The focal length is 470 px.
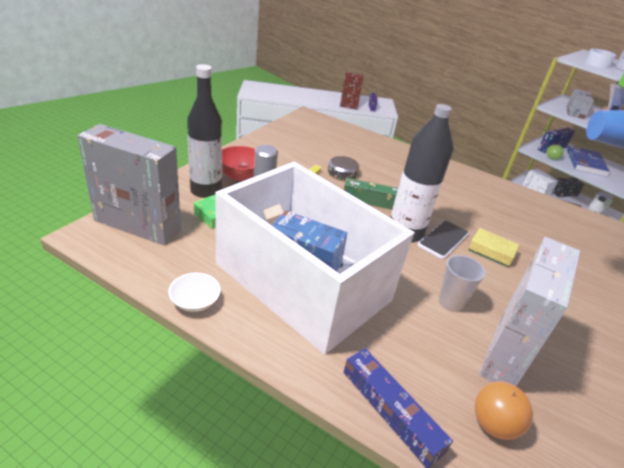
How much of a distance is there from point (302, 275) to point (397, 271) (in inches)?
7.90

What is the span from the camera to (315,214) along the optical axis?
3.172 feet

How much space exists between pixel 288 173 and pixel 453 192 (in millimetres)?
557

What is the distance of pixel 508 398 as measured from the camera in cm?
68.2

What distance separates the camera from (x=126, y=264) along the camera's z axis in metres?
0.911

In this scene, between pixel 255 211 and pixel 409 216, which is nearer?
pixel 255 211

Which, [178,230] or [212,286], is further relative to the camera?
[178,230]

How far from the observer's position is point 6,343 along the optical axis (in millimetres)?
1710

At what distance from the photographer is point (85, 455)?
1.433 meters

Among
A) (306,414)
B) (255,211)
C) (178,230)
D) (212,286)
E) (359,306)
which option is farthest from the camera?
(178,230)

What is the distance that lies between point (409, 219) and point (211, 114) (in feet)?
1.620

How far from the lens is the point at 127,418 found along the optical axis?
5.059 ft

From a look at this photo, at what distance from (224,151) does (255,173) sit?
177 mm

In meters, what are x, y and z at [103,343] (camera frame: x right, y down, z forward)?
(-0.785, 0.414, 1.762)

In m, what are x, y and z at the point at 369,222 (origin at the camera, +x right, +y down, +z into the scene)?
(0.106, -0.021, 0.870)

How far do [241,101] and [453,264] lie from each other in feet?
5.915

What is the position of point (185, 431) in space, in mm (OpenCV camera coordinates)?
(-414, 647, 1532)

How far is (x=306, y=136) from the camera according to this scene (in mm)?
1453

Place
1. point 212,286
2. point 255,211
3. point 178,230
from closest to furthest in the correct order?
point 212,286
point 255,211
point 178,230

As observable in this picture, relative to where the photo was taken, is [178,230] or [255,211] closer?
[255,211]

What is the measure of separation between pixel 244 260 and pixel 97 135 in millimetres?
371

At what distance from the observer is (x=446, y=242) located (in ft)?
3.566

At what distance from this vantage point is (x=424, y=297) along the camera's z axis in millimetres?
941
